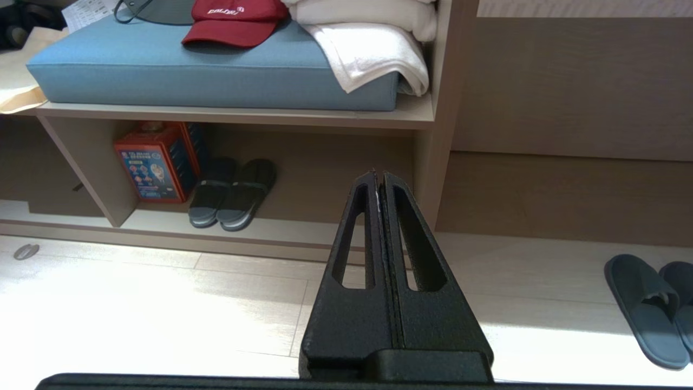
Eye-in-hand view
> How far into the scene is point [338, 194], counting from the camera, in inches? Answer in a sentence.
Point [338, 194] sits 39.5 inches from the camera.
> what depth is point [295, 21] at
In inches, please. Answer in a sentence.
Point [295, 21] is at a depth of 28.2 inches.
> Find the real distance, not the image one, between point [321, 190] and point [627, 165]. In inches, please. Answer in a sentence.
Point [321, 190] and point [627, 165] sit about 39.3 inches from each other.
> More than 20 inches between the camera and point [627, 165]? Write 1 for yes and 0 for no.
1
